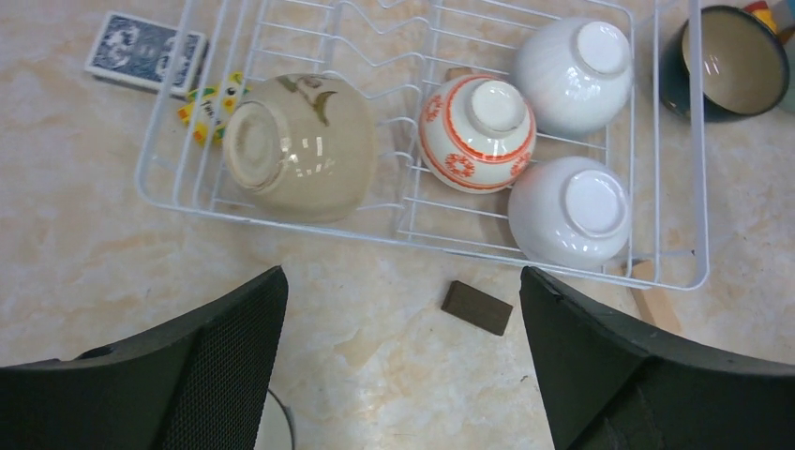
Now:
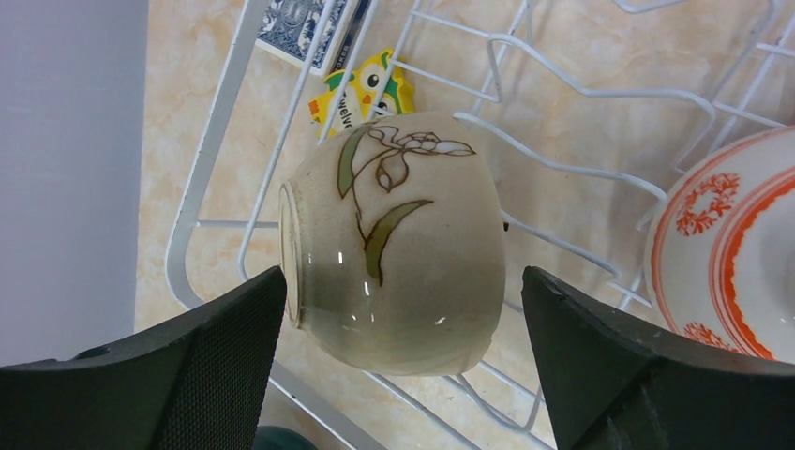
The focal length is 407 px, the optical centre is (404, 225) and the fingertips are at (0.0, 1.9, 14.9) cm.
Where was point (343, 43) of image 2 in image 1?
[196, 72]
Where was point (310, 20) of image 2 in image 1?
[165, 56]
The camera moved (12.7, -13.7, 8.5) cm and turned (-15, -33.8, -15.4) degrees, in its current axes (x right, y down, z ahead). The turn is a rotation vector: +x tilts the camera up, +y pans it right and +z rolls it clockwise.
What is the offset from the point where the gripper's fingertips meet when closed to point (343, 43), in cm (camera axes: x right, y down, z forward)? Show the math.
Same point in image 1: (196, 72)
Lens distortion: small
With the camera's turn undone = (196, 72) rotated by (15, 33.8, 15.4) degrees = (505, -69)
Parallax in x = 505 - 343 = 162 px
Pixels from centre = 505 - 404 = 101 px
Depth = (focal length * move right - pixels from centre * move ahead) / parallax = (407 * 12.7 - 101 * 8.5) / 162 = (5168.9 - 858.5) / 162 = 4310.4 / 162 = 26.6 cm
Right of the camera = (x - centre x) * depth / focal length = (343 - 404) * 26.6 / 407 = -4.0 cm
Down from the camera = (y - centre y) * depth / focal length = (43 - 225) * 26.6 / 407 = -11.9 cm
From the fingertips = (right, down, depth) - fingertips = (-4.0, -11.9, 26.6) - (0.0, 1.9, 14.9) = (-4.0, -13.8, 11.7) cm
If I closed now, would that point be between the fingertips? no
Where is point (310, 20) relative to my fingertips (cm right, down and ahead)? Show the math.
Same point in image 1: (165, 56)
Lens distortion: small
With the camera's turn undone = (165, 56) rotated by (15, 33.8, 15.4) degrees = (480, -87)
Parallax in x = 480 - 310 = 170 px
Pixels from centre = 480 - 404 = 76 px
Depth = (focal length * move right - pixels from centre * move ahead) / parallax = (407 * 12.7 - 76 * 8.5) / 170 = (5168.9 - 646) / 170 = 4522.9 / 170 = 26.6 cm
Right of the camera = (x - centre x) * depth / focal length = (310 - 404) * 26.6 / 407 = -6.1 cm
Down from the camera = (y - centre y) * depth / focal length = (20 - 225) * 26.6 / 407 = -13.4 cm
From the fingertips = (right, down, depth) - fingertips = (-6.1, -13.4, 26.6) - (0.0, 1.9, 14.9) = (-6.1, -15.3, 11.7) cm
If I closed now, would that point be between the fingertips? no
